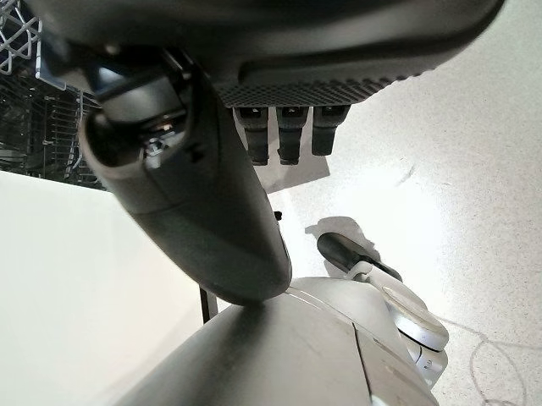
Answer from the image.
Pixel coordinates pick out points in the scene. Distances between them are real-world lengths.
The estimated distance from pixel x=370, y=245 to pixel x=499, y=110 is 42.6 centimeters.
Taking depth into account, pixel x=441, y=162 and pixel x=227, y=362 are 70.0 centimeters apart.
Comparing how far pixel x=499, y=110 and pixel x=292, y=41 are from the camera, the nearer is pixel x=292, y=41.
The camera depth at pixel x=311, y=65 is 5.6 centimeters.
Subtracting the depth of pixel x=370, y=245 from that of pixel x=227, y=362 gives -56.1 centimeters.
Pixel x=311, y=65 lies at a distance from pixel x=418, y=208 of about 65.4 centimeters.
